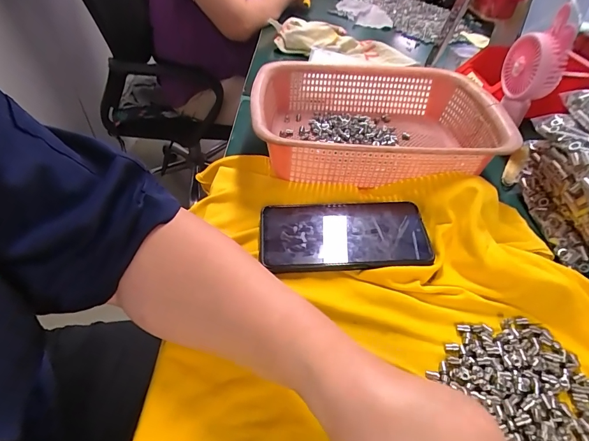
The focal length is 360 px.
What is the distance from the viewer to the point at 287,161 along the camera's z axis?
1.240ft

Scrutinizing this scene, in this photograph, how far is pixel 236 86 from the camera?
986 mm

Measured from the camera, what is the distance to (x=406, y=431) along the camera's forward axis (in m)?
0.159

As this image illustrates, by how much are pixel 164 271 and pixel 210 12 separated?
3.024ft

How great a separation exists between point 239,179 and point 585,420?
369 mm

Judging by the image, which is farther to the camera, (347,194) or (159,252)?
(347,194)

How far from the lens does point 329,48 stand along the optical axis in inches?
28.44

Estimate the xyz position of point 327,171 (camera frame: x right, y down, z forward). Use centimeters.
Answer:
(3.7, -5.4, 38.8)

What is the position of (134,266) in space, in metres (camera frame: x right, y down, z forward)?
(-0.115, 0.033, 0.257)

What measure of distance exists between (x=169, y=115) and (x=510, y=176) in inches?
39.55

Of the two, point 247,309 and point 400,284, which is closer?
point 247,309

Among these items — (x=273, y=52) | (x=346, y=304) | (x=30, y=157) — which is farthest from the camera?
(x=273, y=52)

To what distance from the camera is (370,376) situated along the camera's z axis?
0.178 metres

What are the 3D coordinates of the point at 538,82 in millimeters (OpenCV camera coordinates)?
(293, -166, 427)

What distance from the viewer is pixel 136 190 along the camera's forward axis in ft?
0.854

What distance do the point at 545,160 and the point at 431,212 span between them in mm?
141

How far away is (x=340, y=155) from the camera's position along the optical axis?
0.369m

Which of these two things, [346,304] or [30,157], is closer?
[30,157]

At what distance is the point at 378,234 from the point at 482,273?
0.098 m

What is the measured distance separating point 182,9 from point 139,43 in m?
0.348

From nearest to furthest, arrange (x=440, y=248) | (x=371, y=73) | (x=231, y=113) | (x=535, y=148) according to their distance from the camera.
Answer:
(x=440, y=248) → (x=535, y=148) → (x=371, y=73) → (x=231, y=113)

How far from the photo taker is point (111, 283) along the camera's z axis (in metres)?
0.261

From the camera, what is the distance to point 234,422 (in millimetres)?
238
